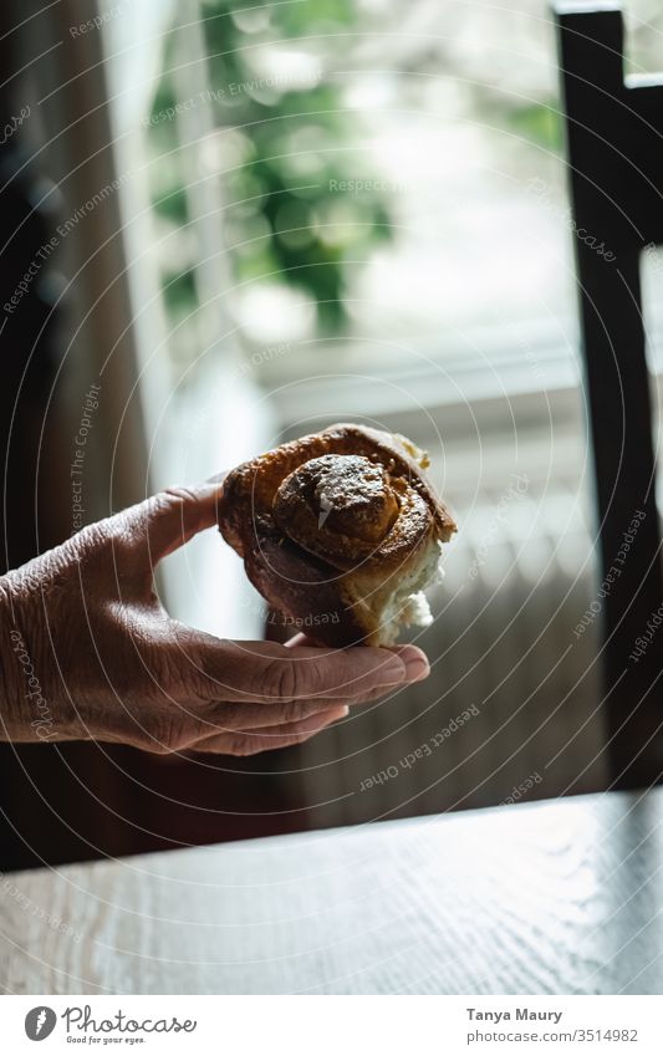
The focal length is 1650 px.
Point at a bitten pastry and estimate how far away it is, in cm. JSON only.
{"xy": [338, 531], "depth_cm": 53.7}
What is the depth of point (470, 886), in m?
0.72
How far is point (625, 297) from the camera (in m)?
0.67
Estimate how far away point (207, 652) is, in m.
0.57
